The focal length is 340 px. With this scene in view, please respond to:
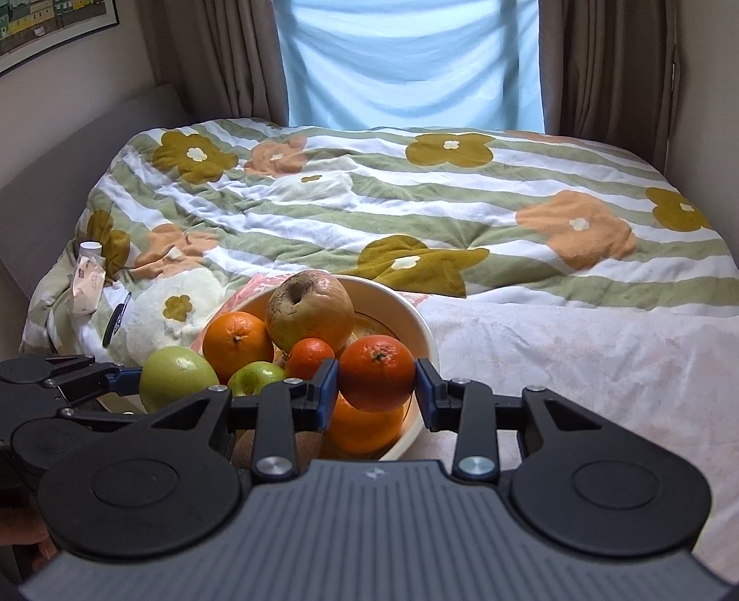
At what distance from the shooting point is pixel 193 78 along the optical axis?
1.194 metres

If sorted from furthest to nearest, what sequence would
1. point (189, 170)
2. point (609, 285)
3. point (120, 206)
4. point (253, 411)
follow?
point (189, 170), point (120, 206), point (609, 285), point (253, 411)

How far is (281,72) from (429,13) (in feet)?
2.264

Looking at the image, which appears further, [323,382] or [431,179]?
[431,179]

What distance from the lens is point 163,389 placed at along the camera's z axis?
0.155m

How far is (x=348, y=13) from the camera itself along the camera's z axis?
1.092 m

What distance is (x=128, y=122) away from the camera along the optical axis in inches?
39.46

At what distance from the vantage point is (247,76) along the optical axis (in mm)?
1227

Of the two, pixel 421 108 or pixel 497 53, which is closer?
pixel 497 53

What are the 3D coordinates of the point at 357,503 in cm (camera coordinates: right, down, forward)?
(-0.3, 3.6, 4.8)

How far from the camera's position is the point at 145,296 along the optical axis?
643 millimetres

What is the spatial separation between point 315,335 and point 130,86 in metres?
1.607

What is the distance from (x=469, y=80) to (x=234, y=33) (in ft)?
3.288

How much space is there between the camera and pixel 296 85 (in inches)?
53.93

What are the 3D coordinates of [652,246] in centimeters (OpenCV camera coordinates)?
(62.4, -8.8, 57.9)

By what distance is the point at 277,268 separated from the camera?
0.711 m

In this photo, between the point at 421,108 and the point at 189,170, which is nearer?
the point at 189,170

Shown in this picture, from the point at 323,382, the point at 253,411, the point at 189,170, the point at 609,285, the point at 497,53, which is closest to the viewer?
the point at 253,411

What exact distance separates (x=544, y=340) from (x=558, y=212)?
21.98 inches

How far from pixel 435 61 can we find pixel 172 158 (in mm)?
1076

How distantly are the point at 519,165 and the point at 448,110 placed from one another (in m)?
0.614

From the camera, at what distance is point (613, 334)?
264 millimetres

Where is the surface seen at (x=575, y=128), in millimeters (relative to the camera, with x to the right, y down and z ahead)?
(814, -635, 1109)
